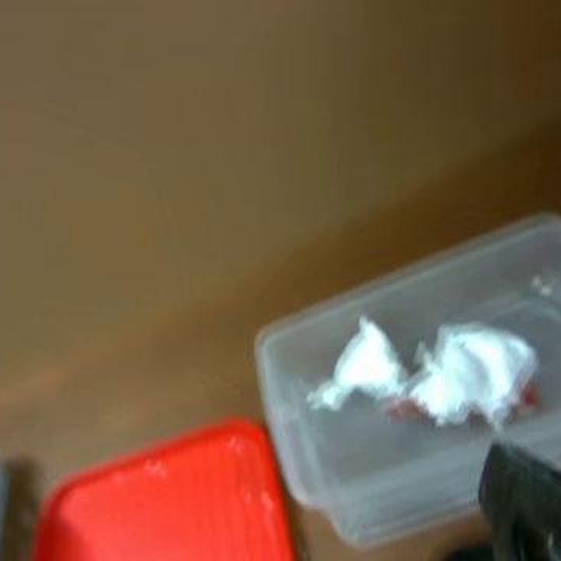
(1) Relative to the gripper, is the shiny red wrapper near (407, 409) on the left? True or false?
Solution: false
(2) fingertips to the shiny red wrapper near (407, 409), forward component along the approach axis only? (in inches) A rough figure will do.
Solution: approx. 13 inches
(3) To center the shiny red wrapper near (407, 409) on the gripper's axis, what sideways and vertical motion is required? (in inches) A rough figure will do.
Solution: 6 inches right, then 10 inches down
